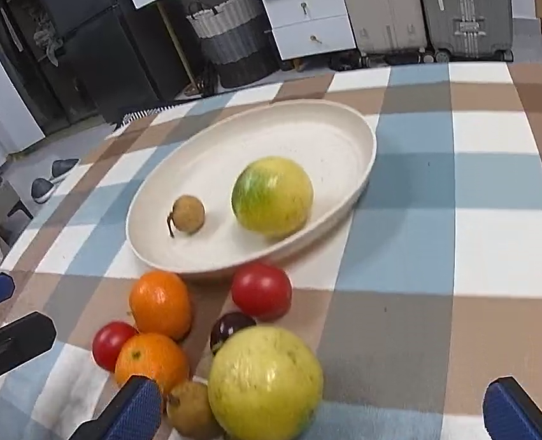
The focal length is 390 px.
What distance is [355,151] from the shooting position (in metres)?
0.288

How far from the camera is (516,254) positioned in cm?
18.3

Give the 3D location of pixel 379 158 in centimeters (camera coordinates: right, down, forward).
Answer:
(8.1, -4.8, 28.7)

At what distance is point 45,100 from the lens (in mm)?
2557

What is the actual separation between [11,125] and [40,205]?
1.555m

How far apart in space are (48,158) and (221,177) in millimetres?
2770

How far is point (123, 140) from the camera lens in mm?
535

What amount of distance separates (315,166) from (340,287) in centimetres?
11.9

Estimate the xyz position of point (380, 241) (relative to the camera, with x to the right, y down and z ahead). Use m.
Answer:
(0.065, 0.012, 0.225)

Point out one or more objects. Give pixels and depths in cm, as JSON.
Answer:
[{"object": "big pale yellow-green fruit", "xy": [265, 385], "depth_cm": 13.2}]

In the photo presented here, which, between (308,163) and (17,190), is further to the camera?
(17,190)

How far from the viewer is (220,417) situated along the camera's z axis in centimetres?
13.8

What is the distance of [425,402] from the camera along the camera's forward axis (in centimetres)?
14.6

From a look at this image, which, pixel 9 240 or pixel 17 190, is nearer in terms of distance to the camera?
pixel 9 240

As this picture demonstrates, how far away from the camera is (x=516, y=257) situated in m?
0.181

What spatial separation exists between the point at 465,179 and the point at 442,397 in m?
0.153

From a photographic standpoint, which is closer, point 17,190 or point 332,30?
point 332,30

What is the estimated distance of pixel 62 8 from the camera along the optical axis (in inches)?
71.64
